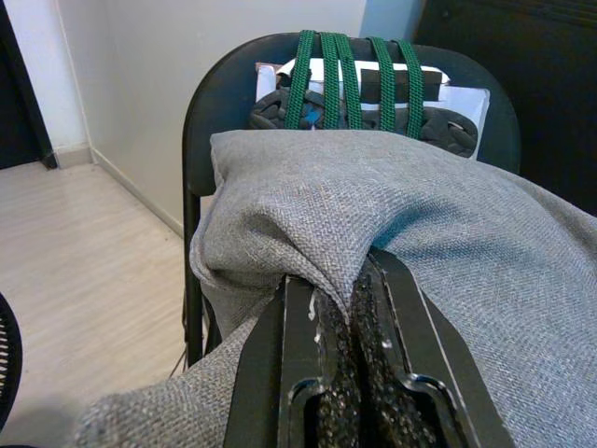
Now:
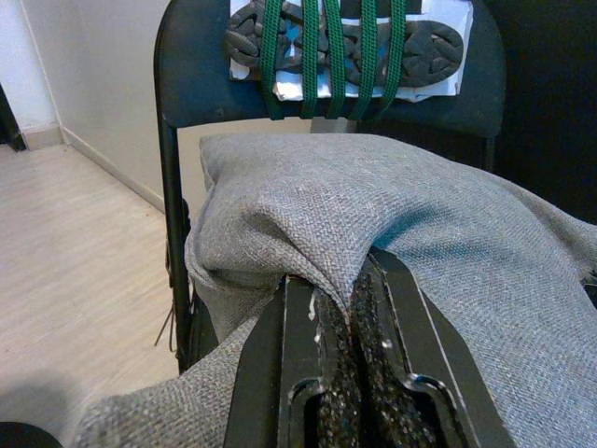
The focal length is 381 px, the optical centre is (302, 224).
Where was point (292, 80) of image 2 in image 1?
hidden
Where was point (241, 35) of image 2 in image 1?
[264, 119]
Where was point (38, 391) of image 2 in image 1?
[53, 414]
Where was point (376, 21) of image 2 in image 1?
[394, 105]
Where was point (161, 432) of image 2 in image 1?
on the gripper
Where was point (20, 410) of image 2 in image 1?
[35, 432]
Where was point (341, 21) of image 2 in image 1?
[361, 105]
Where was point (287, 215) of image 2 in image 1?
moved
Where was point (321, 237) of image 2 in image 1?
moved
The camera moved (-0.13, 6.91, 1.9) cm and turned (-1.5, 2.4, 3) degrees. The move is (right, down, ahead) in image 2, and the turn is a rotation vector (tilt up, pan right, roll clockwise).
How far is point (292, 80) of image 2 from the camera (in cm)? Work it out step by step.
Match in image 1: hidden, so can't triangulate
Depth ≈ 40.4 cm
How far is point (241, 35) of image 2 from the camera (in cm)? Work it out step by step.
Match in image 1: (264, 119)
Lens distortion: small
Corrected for the turn = (264, 119) rotated by (1.5, -2.4, -3) degrees = (242, 110)
Shift in y = 110 - 35 = 75 px
Pixels from centre = 110 - 224 = -114 px
Depth = (focal length * move down - pixels from centre * move ahead) / shift = (381 * 6.91 - (-114) * 1.9) / 75 = (2632.71 - (-216.6)) / 75 = 2849.31 / 75 = 38.0 cm
